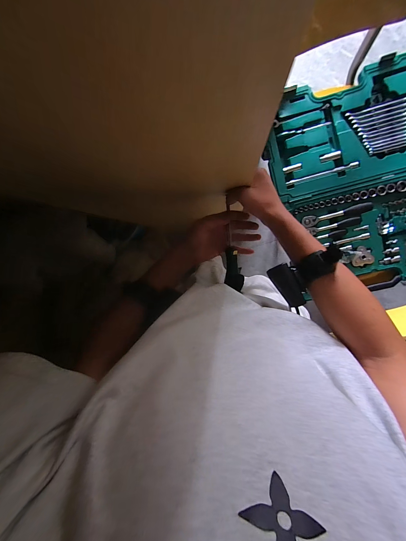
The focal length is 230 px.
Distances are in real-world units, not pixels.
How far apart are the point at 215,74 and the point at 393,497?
1.691 metres

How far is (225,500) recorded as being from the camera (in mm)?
134

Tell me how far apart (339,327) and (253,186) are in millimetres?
252

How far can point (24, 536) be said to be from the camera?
0.387 feet

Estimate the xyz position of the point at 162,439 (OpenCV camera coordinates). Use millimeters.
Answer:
(-27, 113, 157)

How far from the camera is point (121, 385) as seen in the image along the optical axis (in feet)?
0.632

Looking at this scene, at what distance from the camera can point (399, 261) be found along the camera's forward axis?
829mm

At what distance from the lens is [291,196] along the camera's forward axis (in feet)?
2.796

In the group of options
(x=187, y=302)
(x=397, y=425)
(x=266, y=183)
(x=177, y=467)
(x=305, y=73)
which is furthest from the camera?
(x=305, y=73)

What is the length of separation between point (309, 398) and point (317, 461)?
0.067m

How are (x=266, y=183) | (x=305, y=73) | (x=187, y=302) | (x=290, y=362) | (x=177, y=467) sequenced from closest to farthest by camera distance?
1. (x=177, y=467)
2. (x=290, y=362)
3. (x=187, y=302)
4. (x=266, y=183)
5. (x=305, y=73)

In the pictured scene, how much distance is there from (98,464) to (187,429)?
5.7 centimetres

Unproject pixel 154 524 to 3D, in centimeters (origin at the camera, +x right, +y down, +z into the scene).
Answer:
(-2.5, 13.3, 12.2)

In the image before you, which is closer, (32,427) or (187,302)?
(32,427)

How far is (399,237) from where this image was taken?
82.0 cm

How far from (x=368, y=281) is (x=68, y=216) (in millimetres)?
1135

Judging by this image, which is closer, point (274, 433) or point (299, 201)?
point (274, 433)

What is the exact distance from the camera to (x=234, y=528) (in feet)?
0.408

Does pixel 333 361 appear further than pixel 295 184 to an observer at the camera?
No

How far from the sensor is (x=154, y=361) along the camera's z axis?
0.220 m

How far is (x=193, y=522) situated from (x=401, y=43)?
6.042 ft

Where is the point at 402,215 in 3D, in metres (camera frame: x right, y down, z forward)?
(0.694, -0.193, 0.813)

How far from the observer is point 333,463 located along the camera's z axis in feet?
0.537
